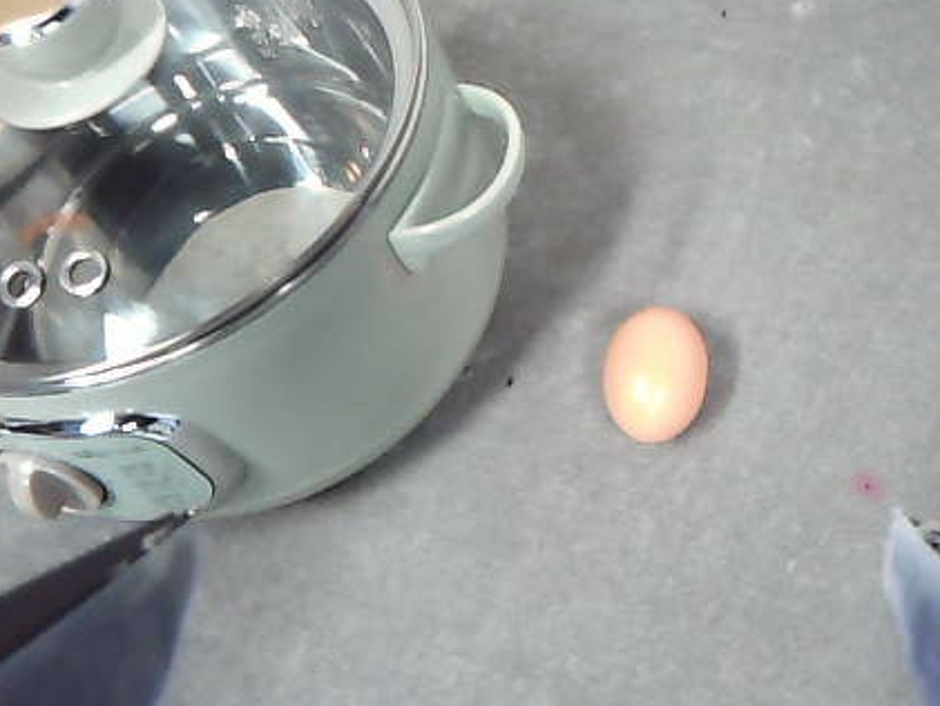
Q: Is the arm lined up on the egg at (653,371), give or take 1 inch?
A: no
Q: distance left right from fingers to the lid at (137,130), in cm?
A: left: 19.0 centimeters
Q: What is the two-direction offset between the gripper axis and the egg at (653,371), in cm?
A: right: 3.4 centimeters / down: 8.1 centimeters
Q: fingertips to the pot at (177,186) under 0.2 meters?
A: no
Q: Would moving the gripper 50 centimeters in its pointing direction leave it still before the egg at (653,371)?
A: no
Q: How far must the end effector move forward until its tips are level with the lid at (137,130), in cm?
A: around 35.0 centimeters
